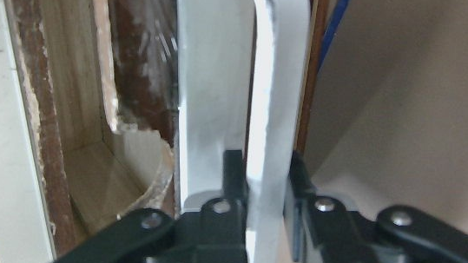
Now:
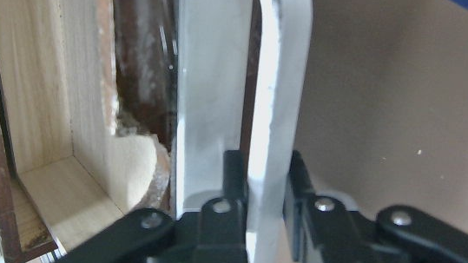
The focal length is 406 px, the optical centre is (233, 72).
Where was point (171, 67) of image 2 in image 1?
moved
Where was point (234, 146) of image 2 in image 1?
moved
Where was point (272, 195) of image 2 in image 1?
moved
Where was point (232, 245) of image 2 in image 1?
on the gripper
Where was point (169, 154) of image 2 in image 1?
moved
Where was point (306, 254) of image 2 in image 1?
on the gripper
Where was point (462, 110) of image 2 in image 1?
out of view
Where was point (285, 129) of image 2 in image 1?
moved
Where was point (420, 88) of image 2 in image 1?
out of view
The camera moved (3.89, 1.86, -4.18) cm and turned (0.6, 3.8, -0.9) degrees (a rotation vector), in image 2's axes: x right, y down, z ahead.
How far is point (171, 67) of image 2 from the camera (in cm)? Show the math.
Same point in image 1: it moved, so can't triangulate
Depth by eye ≈ 12.3 cm
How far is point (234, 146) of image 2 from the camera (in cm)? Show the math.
Same point in image 1: it moved, so can't triangulate
Depth by eye ≈ 14.6 cm
